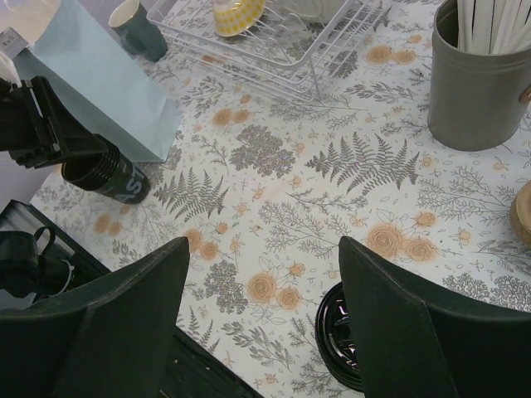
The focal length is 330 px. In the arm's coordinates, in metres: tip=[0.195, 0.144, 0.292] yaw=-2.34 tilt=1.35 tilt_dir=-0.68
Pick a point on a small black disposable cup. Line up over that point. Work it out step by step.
Small black disposable cup: at (108, 173)
Spot straight below the gripper: (356, 318)
Error right in the picture ≈ -0.335 m
Error up in the picture ≈ 0.213 m
Picture right, in the arm's axes = (cos(yaw), sin(yaw)) = (cos(-2.34), sin(-2.34)) = (-0.696, -0.718)
Picture up, in the arm's axes = (-sin(yaw), cos(yaw)) = (0.718, -0.696)
Move = error right × picture right + error up × picture up = -0.335 × (-0.696, -0.718) + 0.213 × (0.718, -0.696) = (0.386, 0.092) m
Target = tip + move = (0.195, 0.144) + (0.386, 0.092) = (0.581, 0.236) m
Distance to move = √(0.386² + 0.092²) = 0.397 m
Lined up to begin with (within 0.02 m)? 0.397 ≥ 0.02, so no
